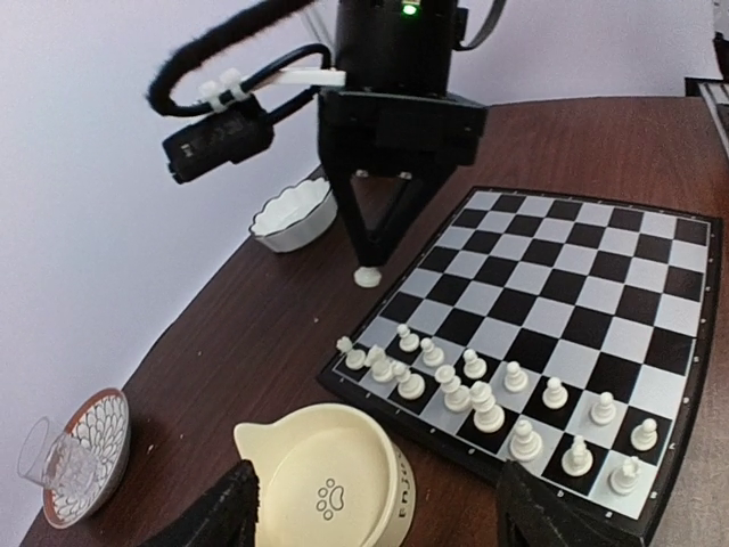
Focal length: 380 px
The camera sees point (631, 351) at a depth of 21.5 centimeters.
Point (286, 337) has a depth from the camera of 40.4 centimeters.
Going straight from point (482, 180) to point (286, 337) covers 30.5 centimeters.
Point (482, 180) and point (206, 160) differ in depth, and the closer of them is point (206, 160).
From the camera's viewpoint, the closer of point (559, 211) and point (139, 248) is point (559, 211).
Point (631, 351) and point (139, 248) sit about 63.1 centimeters from each other.
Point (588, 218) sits 31.5 centimeters from the camera.
